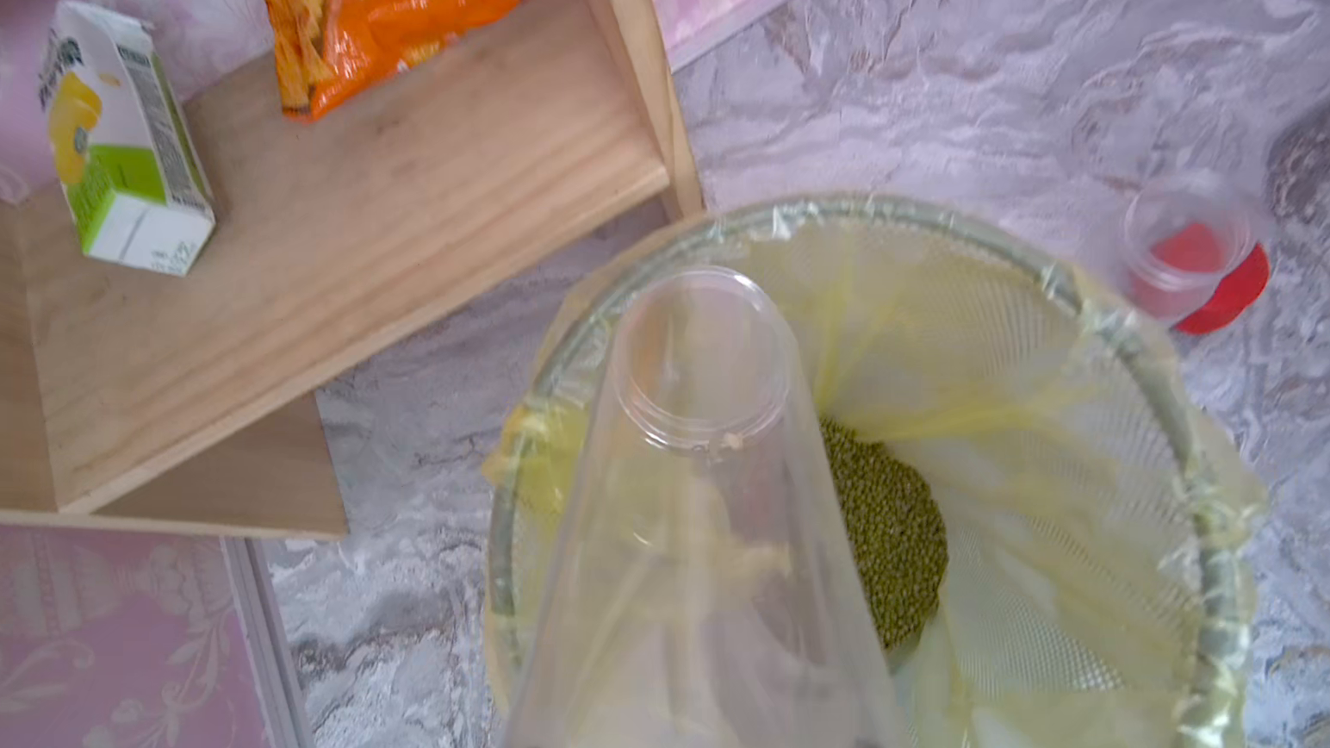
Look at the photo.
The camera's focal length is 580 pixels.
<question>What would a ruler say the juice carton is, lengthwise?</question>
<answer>It measures roughly 148 millimetres.</answer>
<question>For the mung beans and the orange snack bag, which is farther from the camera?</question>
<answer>The mung beans, by depth.</answer>
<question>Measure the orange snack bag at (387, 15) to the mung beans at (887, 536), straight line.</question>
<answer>I'd say 400 millimetres.</answer>
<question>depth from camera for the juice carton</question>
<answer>Looks like 296 millimetres.</answer>
